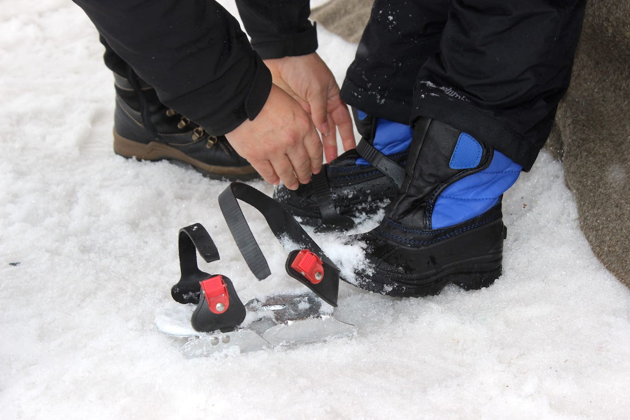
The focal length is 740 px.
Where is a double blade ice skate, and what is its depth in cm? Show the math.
Location: (257, 316)
Endpoints: (160, 308), (335, 303)
Span in pixels = √((335 − 160)² + (308 − 303)²) = 175 px
True span ≈ 21.9 cm
Depth = focal length × true span ÷ span in pixels = 740 × 21.9 ÷ 175 = 92.6 cm
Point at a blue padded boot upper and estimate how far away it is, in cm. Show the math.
Location: (472, 184)
Endpoints: (436, 229), (499, 152)
Span in pixels = √((499 − 436)² + (229 − 152)²) = 99 px
True span ≈ 13.0 cm
Depth = focal length × true span ÷ span in pixels = 740 × 13.0 ÷ 99 = 97.2 cm
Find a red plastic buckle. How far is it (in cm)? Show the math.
Location: (216, 294)
Endpoints: (210, 277), (222, 313)
Span in pixels = √((222 − 210)² + (313 − 277)²) = 38 px
True span ≈ 4.6 cm
Depth = focal length × true span ÷ span in pixels = 740 × 4.6 ÷ 38 = 89.6 cm
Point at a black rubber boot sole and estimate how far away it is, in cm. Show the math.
Location: (432, 257)
Endpoints: (357, 270), (501, 245)
Span in pixels = √((501 − 357)² + (270 − 245)²) = 146 px
True span ≈ 19.6 cm
Depth = focal length × true span ÷ span in pixels = 740 × 19.6 ÷ 146 = 99.3 cm
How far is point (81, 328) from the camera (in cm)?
97.2
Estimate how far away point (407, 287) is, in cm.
98.0
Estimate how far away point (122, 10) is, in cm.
85.0
